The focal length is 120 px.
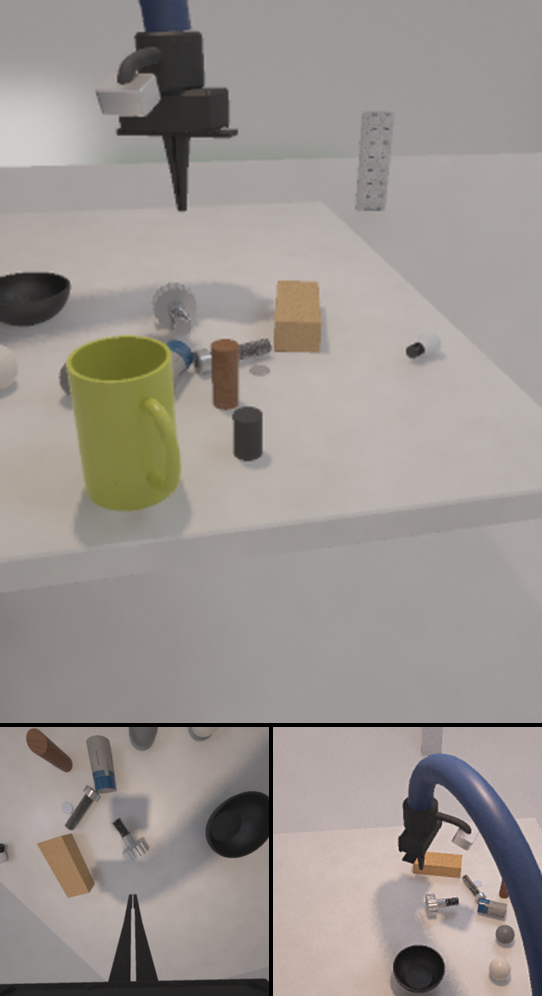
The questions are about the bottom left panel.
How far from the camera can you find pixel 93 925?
31.3 cm

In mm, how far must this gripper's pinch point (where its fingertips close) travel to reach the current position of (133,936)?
254

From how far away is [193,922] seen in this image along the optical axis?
0.995 feet

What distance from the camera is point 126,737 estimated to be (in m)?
0.181

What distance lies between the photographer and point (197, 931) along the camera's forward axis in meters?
0.313

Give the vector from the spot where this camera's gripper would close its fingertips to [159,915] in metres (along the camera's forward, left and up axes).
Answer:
(0.165, -0.065, -0.097)

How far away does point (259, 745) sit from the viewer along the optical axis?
7.13 inches

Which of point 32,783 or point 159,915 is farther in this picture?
point 159,915

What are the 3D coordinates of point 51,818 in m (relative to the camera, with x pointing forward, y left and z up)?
(0.223, 0.156, 0.081)

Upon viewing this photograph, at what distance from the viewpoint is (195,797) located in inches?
8.12

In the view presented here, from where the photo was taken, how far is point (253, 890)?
267 mm

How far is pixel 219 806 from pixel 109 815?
0.178 m

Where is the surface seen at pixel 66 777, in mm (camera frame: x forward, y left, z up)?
(200, 114, 141)

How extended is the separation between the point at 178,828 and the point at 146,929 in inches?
10.40

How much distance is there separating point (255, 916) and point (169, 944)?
22.4cm

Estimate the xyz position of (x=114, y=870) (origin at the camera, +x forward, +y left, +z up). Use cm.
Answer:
(25.7, 4.3, -1.9)

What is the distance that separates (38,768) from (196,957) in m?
0.573

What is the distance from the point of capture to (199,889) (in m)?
0.269

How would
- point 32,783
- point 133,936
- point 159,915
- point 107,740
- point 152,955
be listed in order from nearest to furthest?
point 107,740 < point 32,783 < point 159,915 < point 133,936 < point 152,955

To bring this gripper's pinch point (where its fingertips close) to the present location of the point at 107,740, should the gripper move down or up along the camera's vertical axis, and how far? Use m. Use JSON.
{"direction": "up", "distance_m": 0.206}

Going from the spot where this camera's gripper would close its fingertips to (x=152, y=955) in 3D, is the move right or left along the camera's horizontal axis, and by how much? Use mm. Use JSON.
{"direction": "right", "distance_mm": 55}

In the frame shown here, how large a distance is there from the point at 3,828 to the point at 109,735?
0.840ft

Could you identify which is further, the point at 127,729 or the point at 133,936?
the point at 133,936

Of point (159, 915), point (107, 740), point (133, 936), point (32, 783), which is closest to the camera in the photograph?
point (107, 740)

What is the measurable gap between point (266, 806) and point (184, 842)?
12.4cm

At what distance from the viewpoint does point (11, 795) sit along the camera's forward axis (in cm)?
21.1
